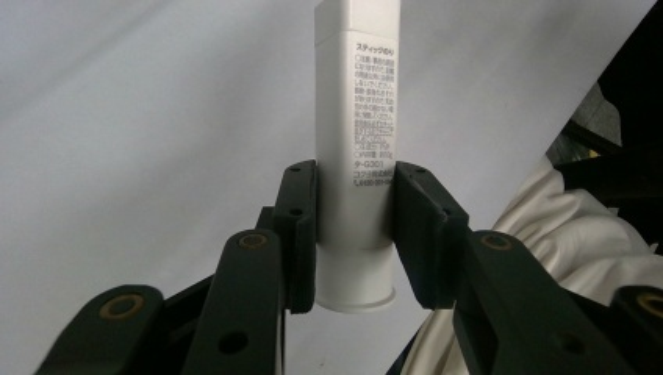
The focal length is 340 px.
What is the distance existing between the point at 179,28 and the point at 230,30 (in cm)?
2.1

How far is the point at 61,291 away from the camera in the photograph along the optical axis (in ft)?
0.412

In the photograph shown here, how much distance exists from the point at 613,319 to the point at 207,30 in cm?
16.0

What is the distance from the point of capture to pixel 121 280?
0.134 m

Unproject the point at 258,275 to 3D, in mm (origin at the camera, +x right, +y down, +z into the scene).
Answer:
(-13, 16, 62)

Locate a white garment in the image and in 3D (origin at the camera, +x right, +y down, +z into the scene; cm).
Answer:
(563,227), at (21.3, 3.6, 30.9)

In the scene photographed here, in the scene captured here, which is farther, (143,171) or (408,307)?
(408,307)

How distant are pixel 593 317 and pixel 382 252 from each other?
0.050 metres

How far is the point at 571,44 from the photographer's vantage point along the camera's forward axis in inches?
10.03

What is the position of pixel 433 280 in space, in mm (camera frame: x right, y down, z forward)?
(24, 22, 81)

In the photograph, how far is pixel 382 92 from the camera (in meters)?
0.097

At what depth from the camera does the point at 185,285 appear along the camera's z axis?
14.4cm

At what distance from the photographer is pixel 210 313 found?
5.3 cm

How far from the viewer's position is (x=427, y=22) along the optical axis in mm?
193

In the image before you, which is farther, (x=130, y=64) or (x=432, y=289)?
(x=130, y=64)

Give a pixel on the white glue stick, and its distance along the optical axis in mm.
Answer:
(355, 117), 95 mm

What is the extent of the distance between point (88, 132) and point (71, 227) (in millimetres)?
36

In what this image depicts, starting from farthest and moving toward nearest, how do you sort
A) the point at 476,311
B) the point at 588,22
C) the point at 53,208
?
the point at 588,22
the point at 53,208
the point at 476,311

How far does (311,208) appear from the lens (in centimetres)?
8.0
